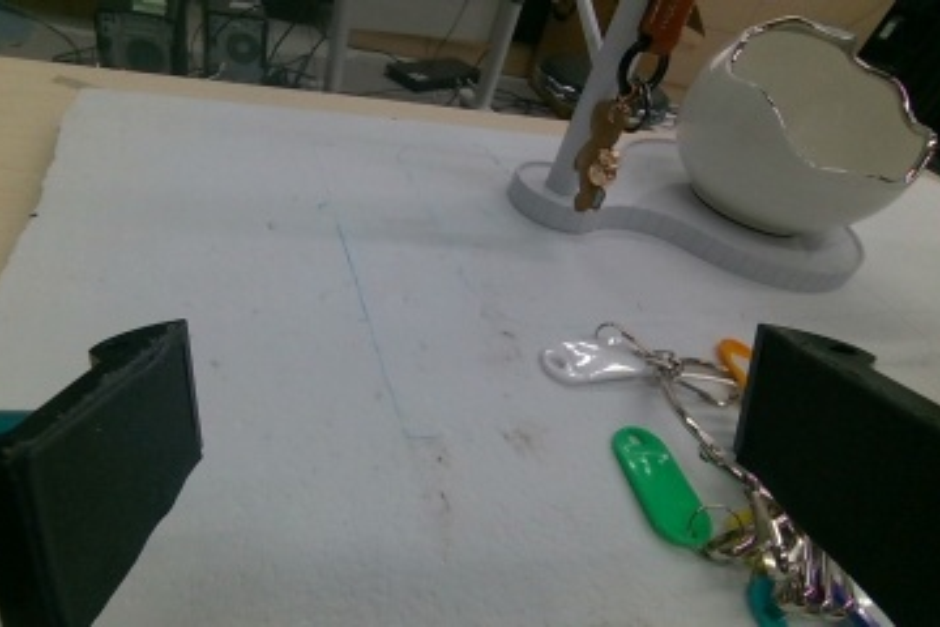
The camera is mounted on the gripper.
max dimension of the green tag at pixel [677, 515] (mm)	47
